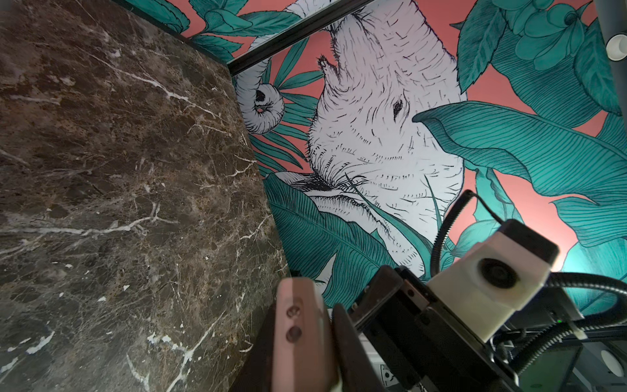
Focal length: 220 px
**What distance is pixel (469, 228) from the camera at? Report lengths in centimetres. No need to be exact.**
approx. 65 cm

**Depth to pixel (415, 39), please. Report lengths in centimetres. No need to be exact.**
approx. 63 cm

**Identify whichever of pixel (377, 48) and pixel (117, 104) lies farther from the camera.**
pixel (377, 48)

**I'd like the distance from the camera to pixel (227, 107). Report lengths in centimetres. No need to be exact.**
approx. 66 cm

**Estimate the camera's range to pixel (137, 280). Report lengths in centimetres. No need to be exact.**
approx. 32 cm

**distance camera pixel (328, 66)
Report lengths in centimetres. No need to be exact.**
approx. 71 cm

